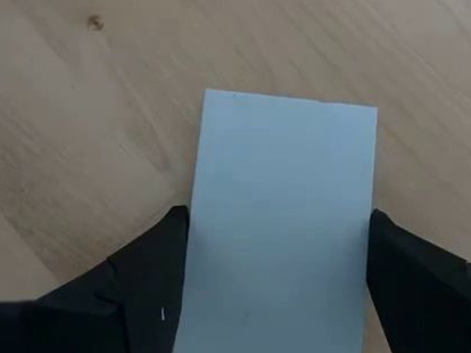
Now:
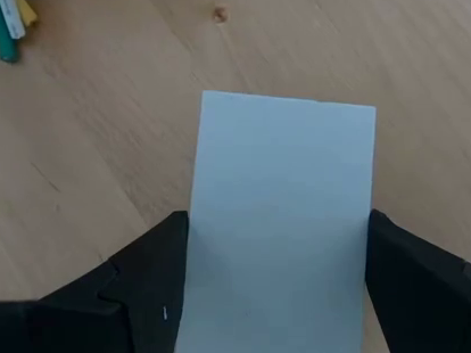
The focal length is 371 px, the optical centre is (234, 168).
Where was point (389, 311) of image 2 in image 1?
on the gripper
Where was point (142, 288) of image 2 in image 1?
on the gripper
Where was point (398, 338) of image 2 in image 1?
on the gripper
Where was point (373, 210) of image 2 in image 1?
on the gripper
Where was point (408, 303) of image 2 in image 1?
on the gripper
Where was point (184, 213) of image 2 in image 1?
on the gripper
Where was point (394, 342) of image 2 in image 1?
on the gripper
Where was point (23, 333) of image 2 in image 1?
on the gripper
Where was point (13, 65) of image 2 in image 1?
out of view
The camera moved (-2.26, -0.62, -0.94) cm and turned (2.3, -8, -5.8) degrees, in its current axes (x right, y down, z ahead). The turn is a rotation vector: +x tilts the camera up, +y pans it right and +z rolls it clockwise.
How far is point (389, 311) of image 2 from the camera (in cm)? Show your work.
In image 1: it moves with the camera, so can't triangulate
Depth by eye: about 8.5 cm
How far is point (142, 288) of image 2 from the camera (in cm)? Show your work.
In image 1: it moves with the camera, so can't triangulate
Depth by eye: about 6.7 cm
